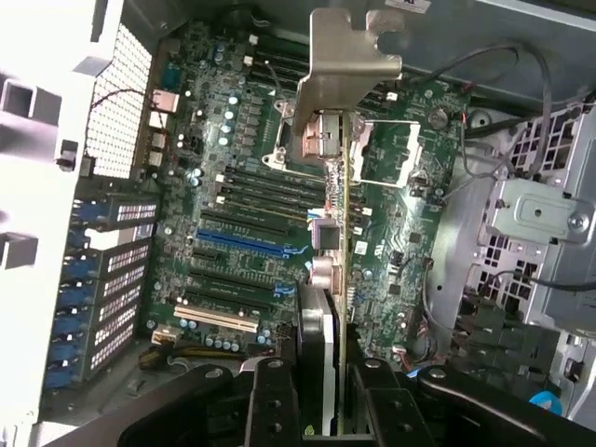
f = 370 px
**From the camera's point of view, which is nearer: the surface at (168, 97) or the surface at (442, 254)? Answer in a sentence.**
The surface at (168, 97) is the nearer one.

**Range to the surface at (364, 147), in mm? No need to be exact. Tell me briefly.**
Close to 363mm.

**Not the pixel distance, the real one: how far is the surface at (397, 328) from the surface at (364, 147), in mm? No need to be exact. Answer in a sentence.**
That's roughly 193mm.

**Does the surface at (426, 234) lie farther from the camera than the surface at (539, 194)?**
Yes.

**need distance the surface at (507, 277) to the surface at (426, 234)
Answer in mm. No need to be exact. Tell me briefly.**
About 87mm apart.

